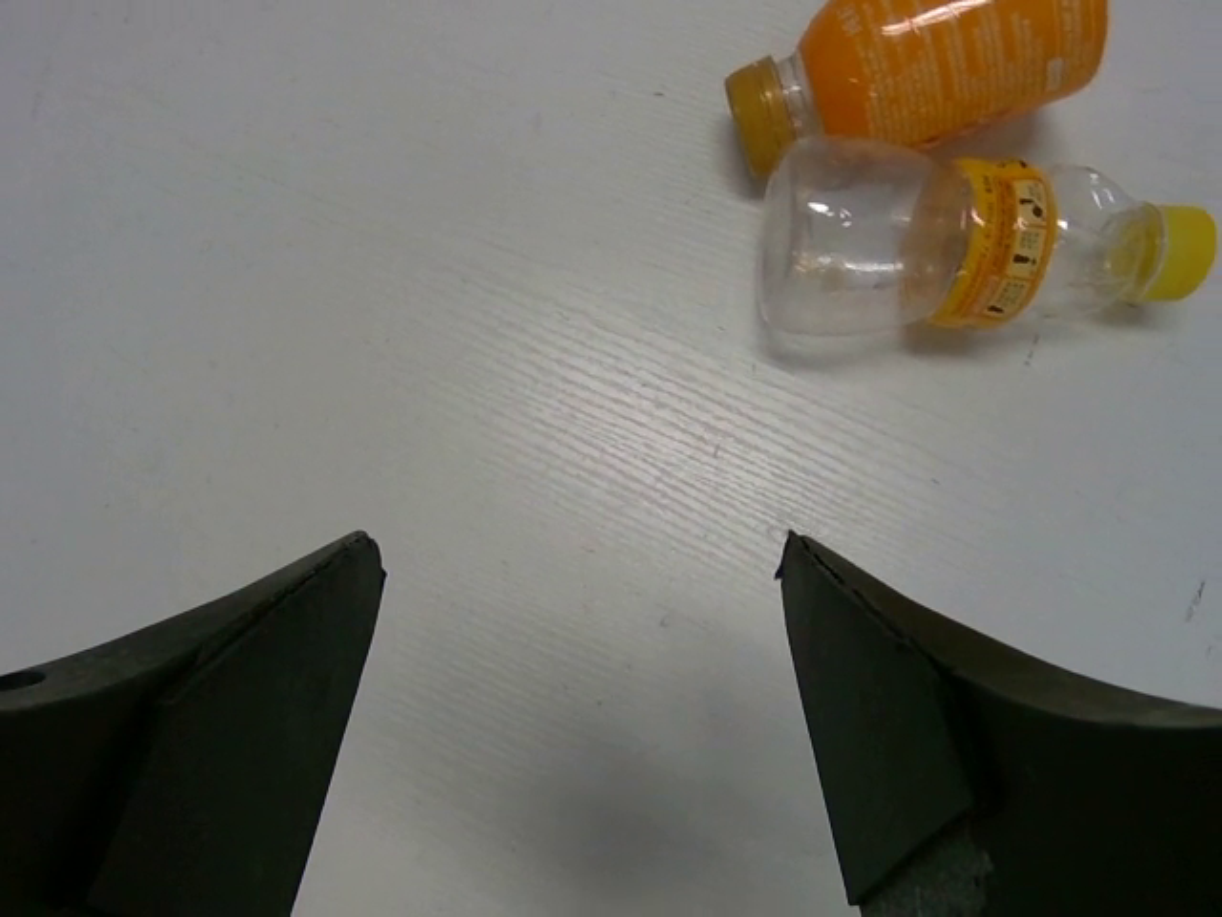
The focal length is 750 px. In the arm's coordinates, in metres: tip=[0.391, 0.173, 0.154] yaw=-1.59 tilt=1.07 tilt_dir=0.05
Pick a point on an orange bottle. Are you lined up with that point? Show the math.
Orange bottle: at (902, 71)
Going straight down, the gripper lands at: (640, 579)
Offset right in the picture ≈ 0.090 m
Offset up in the picture ≈ 0.162 m
Picture right, in the arm's axes = (cos(yaw), sin(yaw)) = (cos(-1.59), sin(-1.59)) = (-0.019, -1.000)
Picture up, in the arm's axes = (-sin(yaw), cos(yaw)) = (1.000, -0.019)
Move = offset right · picture right + offset up · picture up = 0.090 · (-0.019, -1.000) + 0.162 · (1.000, -0.019) = (0.160, -0.093) m
New position = tip + move = (0.391, 0.173) + (0.160, -0.093) = (0.551, 0.080) m
Length of the move = √(0.160² + (-0.093)²) = 0.185 m
Lined up (within 0.02 m)? 0.185 ≥ 0.02, so no
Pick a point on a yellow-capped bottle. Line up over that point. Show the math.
Yellow-capped bottle: at (884, 237)
Going straight down, the gripper lands at: (640, 579)
Offset right in the picture ≈ 0.083 m
Offset up in the picture ≈ 0.107 m
Picture right, in the arm's axes = (cos(yaw), sin(yaw)) = (cos(-1.59), sin(-1.59)) = (-0.019, -1.000)
Picture up, in the arm's axes = (-sin(yaw), cos(yaw)) = (1.000, -0.019)
Move = offset right · picture right + offset up · picture up = 0.083 · (-0.019, -1.000) + 0.107 · (1.000, -0.019) = (0.105, -0.085) m
New position = tip + move = (0.391, 0.173) + (0.105, -0.085) = (0.496, 0.088) m
Length of the move = √(0.105² + (-0.085)²) = 0.135 m
Lined up before moving (within 0.02 m)? 0.135 ≥ 0.02, so no
